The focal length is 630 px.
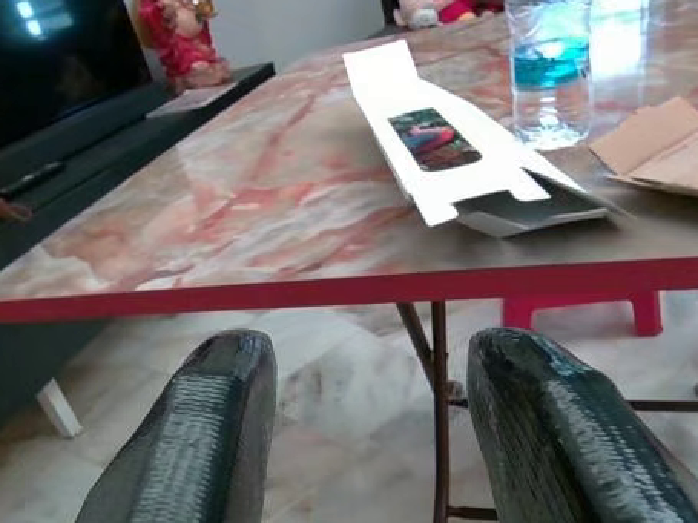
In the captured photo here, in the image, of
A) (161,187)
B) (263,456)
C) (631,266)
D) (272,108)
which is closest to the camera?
(263,456)

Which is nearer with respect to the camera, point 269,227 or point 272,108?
point 269,227

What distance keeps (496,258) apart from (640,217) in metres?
0.078

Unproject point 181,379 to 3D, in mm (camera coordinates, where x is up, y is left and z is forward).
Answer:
(-14, 20, 72)

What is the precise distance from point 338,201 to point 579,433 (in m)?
0.393

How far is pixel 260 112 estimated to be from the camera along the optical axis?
79.1 cm

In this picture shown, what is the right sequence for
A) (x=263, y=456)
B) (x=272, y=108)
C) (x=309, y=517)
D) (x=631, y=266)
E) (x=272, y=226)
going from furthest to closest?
(x=309, y=517)
(x=272, y=108)
(x=272, y=226)
(x=631, y=266)
(x=263, y=456)

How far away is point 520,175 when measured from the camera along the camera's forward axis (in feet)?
1.064

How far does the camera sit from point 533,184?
0.312 meters

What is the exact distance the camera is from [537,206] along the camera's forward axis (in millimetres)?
326

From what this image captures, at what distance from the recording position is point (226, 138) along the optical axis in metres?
0.719

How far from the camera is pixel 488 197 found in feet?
1.026

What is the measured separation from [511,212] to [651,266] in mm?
70

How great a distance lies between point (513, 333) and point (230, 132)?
0.684m

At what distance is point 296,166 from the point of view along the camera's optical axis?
1.820 feet

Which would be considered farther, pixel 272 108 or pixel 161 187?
pixel 272 108

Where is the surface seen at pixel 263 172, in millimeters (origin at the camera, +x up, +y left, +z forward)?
(80, 78, 566)

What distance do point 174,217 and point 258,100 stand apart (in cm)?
39.5

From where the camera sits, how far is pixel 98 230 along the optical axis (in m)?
0.530

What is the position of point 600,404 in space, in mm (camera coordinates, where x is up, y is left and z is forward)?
(-15, -27, 68)

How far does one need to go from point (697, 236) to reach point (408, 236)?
148 mm

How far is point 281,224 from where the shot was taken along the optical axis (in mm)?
438

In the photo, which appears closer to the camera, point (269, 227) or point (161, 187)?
point (269, 227)
